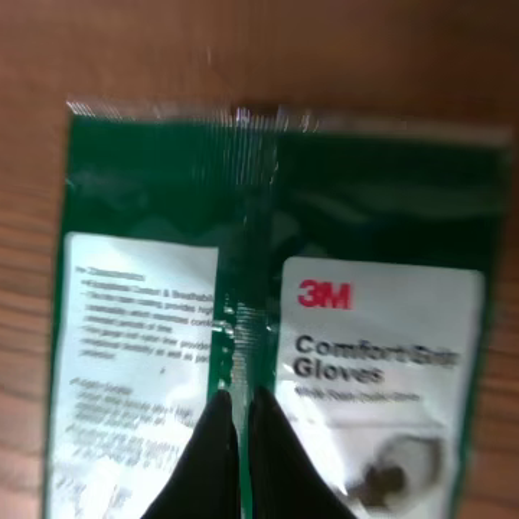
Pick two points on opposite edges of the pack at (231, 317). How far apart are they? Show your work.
Real span ≈ 13.9 cm
Opposite edges: (54, 308), (487, 330)
Apparent span = √((487 - 54)² + (330 - 308)²) = 434 px
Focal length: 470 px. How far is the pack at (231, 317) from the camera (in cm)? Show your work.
Distance from the camera = focal length · real span / apparent span = 470 · 13.9 / 434 = 15.1 cm
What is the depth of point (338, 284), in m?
0.14
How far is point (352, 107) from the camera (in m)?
0.15
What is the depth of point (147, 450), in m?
0.15
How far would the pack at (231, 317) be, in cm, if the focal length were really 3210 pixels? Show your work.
Distance from the camera = focal length · real span / apparent span = 3210 · 13.9 / 434 = 102.8 cm
